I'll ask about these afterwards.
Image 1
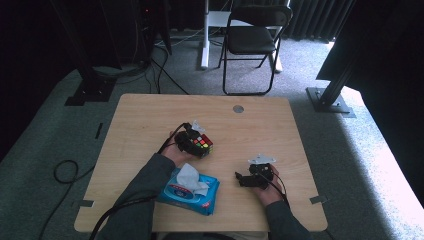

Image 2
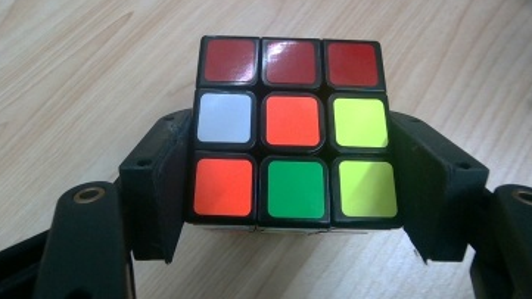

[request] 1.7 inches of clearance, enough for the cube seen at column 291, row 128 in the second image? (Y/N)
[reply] N
